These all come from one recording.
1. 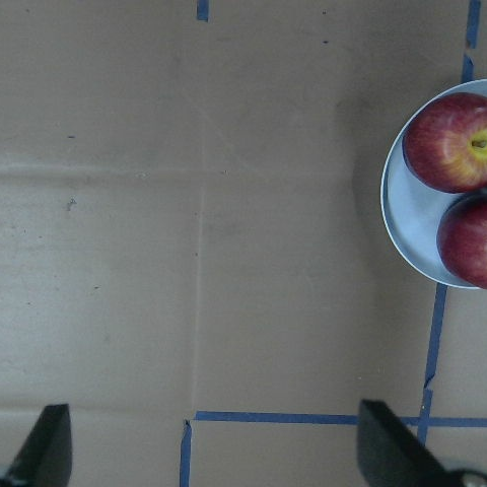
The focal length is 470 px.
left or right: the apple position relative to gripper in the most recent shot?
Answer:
Right.
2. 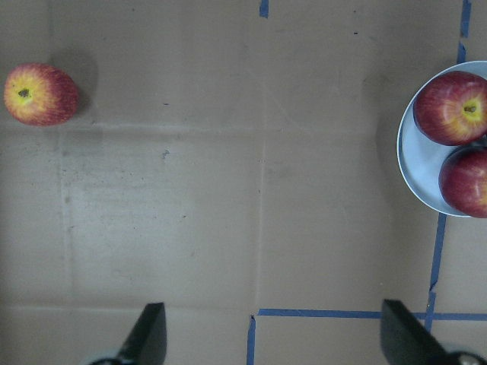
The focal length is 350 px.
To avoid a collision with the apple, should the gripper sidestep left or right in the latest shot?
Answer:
Right.
